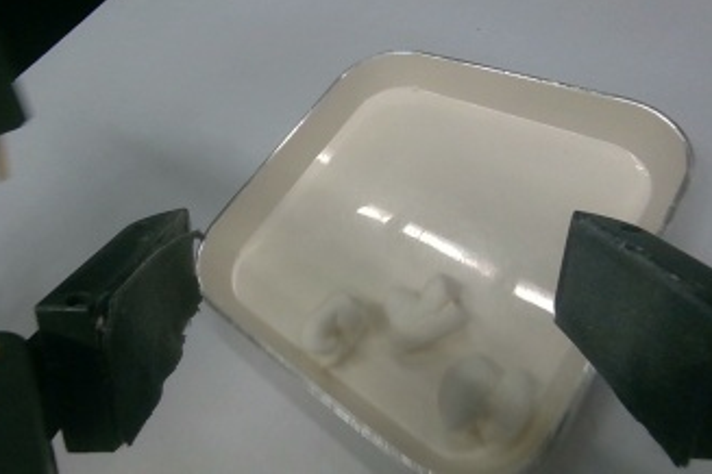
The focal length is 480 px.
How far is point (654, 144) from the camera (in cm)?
16.9
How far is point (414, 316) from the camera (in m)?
0.173
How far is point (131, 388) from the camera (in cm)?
7.0
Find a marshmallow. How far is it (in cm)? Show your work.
Pixel: (336, 325)
Edge pixels: (310, 353), (358, 305)
Size in the image = sqrt((358 - 310)**2 + (353 - 305)**2) = 68 px
Real size ~ 2.4 cm
Distance from the camera = focal length * real size / size in the image = 480 * 2.4 / 68 = 16.9 cm
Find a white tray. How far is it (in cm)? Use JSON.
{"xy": [430, 177], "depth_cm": 20.6}
